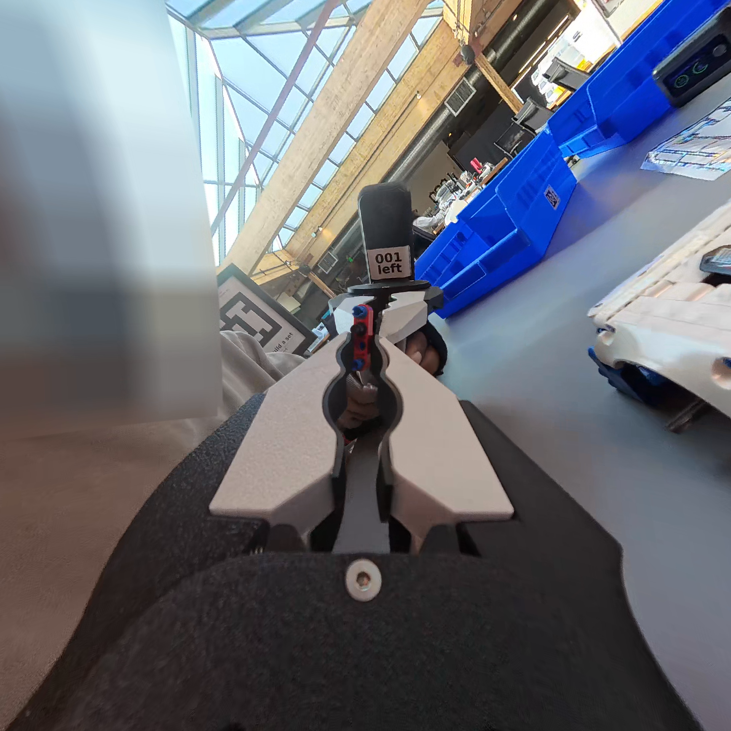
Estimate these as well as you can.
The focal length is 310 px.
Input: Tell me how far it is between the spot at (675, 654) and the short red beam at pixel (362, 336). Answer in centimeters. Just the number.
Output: 13.8
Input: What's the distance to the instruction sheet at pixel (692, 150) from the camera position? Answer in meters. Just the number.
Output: 0.276
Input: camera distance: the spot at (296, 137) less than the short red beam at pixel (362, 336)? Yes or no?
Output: no
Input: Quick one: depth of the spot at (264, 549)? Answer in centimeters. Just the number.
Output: 6.0
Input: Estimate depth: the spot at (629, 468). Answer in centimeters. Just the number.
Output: 12.6
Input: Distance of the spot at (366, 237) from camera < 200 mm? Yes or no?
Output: no
